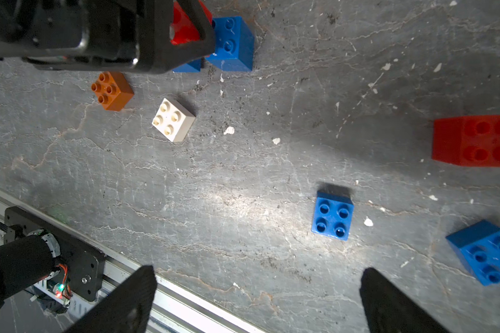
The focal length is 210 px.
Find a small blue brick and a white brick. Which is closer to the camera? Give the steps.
Small blue brick: pixel (491, 258), depth ≈ 15.8 cm
White brick: pixel (172, 121), depth ≈ 21.7 cm
Compare the depths: 15.8 < 21.7
Closer to the camera: small blue brick
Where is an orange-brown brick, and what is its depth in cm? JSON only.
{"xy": [112, 89], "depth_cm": 23.3}
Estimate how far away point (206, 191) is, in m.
0.24
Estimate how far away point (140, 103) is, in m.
0.25
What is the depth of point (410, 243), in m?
0.19
